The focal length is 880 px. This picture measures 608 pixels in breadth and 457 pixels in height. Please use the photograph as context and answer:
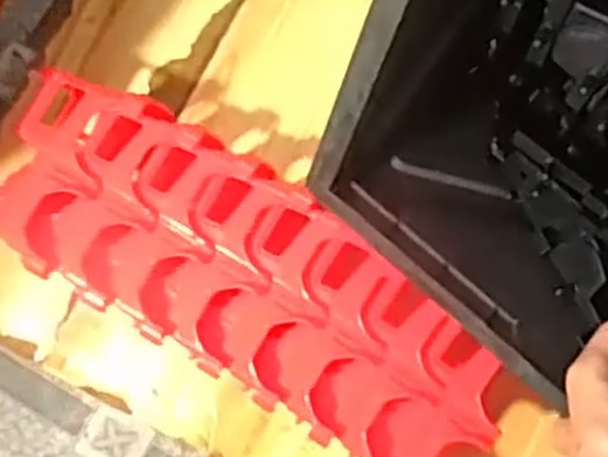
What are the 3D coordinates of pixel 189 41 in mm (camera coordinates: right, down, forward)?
(-96, -157, 742)

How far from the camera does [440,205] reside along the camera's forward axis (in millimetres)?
546

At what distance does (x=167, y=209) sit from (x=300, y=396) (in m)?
0.167

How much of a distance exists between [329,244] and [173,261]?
116 millimetres

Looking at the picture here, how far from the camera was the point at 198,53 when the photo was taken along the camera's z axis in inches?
29.21

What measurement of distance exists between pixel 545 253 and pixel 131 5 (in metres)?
0.424

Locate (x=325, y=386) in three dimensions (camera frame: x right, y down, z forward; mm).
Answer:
(16, 114, 654)

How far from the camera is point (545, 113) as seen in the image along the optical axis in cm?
51.0

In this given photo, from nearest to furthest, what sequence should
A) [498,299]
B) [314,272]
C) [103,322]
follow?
[498,299], [314,272], [103,322]

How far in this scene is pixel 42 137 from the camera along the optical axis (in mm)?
679

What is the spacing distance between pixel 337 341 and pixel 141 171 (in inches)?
7.51

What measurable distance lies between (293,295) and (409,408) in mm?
115

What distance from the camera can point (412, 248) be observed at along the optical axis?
529 millimetres

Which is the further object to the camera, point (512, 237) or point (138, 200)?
point (138, 200)

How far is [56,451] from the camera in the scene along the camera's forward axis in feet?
4.183

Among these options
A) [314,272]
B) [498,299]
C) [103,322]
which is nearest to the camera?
[498,299]

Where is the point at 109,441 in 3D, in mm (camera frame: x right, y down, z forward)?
(-261, 286, 1266)

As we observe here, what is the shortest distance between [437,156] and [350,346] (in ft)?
0.547

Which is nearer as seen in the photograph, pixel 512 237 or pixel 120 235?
pixel 512 237

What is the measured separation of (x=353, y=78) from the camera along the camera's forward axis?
449 millimetres

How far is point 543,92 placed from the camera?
0.507 meters

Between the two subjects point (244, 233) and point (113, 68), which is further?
point (113, 68)

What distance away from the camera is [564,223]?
0.525 metres
